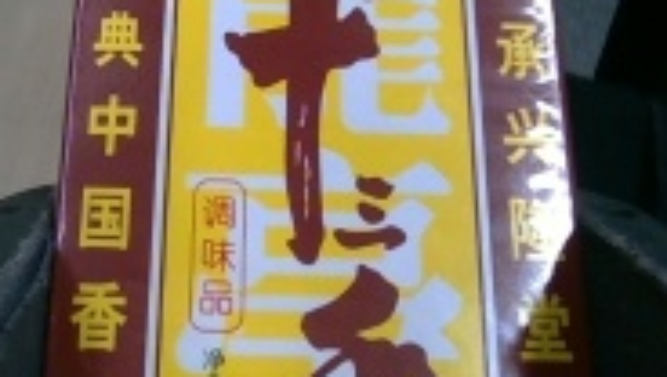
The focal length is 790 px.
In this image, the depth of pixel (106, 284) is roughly 8 centimeters.
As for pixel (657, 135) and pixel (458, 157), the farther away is pixel (657, 135).
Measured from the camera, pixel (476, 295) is 8 centimeters away.
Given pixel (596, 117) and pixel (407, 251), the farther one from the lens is pixel (596, 117).
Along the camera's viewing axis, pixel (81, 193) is 8 centimeters out.
